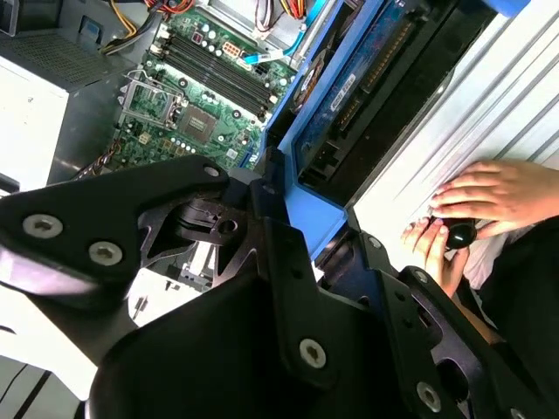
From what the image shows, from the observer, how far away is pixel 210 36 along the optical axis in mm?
387

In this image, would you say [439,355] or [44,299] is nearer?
[44,299]

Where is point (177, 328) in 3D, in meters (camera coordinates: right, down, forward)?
(-0.019, 0.023, 0.064)

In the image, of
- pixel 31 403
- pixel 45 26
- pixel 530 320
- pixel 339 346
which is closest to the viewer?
pixel 339 346

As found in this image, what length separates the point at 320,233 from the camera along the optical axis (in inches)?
5.61

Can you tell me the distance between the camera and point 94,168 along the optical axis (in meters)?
0.453

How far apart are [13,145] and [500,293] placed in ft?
2.776

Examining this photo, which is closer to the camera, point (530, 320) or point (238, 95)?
point (238, 95)

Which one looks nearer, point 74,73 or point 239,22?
point 74,73

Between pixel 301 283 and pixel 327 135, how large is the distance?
0.236 feet

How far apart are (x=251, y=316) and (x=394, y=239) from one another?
0.510m

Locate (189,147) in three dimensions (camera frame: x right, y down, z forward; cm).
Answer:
(-11.8, -8.0, 46.0)

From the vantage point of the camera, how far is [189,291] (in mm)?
388

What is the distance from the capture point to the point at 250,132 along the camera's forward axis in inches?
17.75

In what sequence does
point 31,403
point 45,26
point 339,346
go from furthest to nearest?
point 31,403 → point 45,26 → point 339,346

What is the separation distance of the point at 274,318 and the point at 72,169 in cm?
40.0

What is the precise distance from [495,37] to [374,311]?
44.4 centimetres

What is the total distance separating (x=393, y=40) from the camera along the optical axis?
0.386 feet

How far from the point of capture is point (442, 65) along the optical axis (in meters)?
0.117

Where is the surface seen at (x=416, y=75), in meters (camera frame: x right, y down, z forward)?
(0.048, -0.046, 0.120)

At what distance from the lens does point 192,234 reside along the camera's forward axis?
4.27 inches

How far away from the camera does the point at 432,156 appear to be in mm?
477

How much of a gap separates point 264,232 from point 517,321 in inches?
29.28
